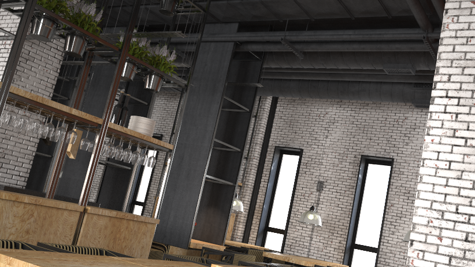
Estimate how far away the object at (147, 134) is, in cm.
676.4
